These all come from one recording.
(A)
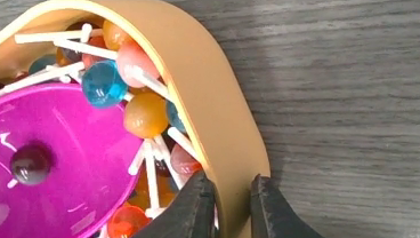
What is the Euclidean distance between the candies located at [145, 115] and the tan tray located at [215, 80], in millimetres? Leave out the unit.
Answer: 26
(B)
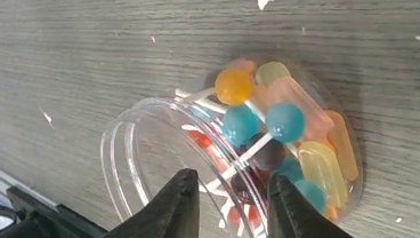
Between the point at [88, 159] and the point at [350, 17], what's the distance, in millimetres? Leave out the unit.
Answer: 272
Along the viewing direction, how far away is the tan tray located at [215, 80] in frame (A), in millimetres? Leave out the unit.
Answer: 145
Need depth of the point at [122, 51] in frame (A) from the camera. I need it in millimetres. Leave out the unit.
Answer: 148
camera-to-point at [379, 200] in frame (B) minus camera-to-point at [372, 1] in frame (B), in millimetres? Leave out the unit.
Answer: 31
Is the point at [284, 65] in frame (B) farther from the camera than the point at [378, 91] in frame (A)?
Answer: yes
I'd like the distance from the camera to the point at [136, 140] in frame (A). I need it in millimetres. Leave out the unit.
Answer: 177
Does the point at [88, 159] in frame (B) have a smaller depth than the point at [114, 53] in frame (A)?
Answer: no
